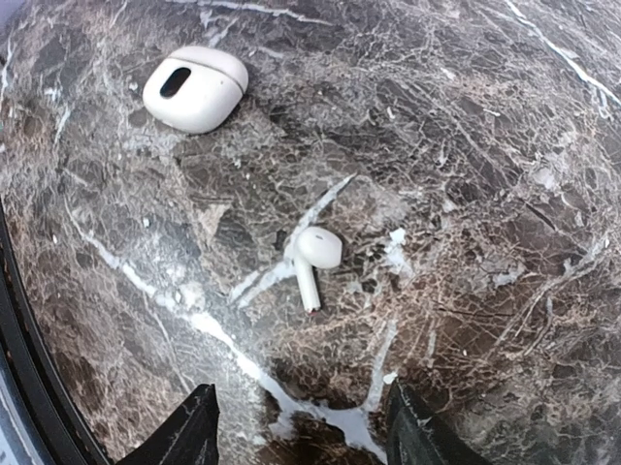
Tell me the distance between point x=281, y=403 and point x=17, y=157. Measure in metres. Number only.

0.258

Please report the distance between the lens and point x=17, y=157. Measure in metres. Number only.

0.190

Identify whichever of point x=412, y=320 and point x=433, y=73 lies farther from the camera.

point x=433, y=73

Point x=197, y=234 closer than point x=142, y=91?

yes

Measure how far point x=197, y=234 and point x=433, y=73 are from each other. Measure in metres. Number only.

0.136

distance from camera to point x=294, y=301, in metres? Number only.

0.127

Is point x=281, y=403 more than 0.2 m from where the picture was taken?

no

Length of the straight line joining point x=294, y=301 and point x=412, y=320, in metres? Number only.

0.046

